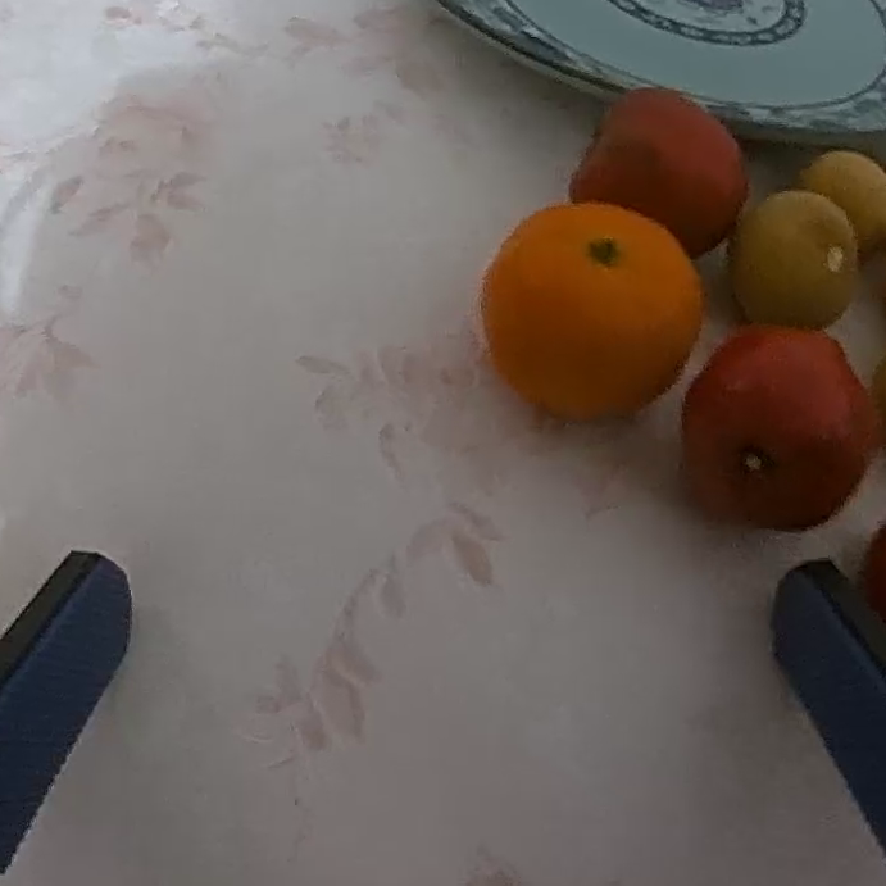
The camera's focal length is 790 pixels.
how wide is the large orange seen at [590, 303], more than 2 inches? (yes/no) No
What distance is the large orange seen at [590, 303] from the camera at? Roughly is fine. About 4 inches
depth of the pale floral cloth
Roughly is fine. About 4 inches
